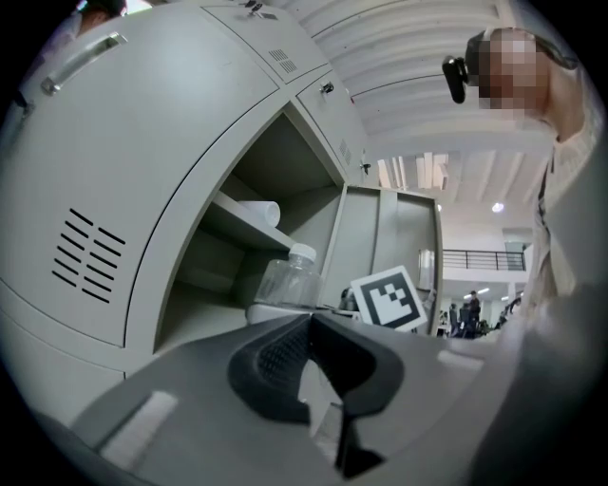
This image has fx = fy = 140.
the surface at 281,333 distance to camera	74 millimetres.
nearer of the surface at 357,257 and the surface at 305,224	The surface at 357,257.
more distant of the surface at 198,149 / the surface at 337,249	The surface at 337,249.
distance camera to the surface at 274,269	185 millimetres.
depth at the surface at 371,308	120 millimetres.
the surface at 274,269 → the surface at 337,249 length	180 millimetres.
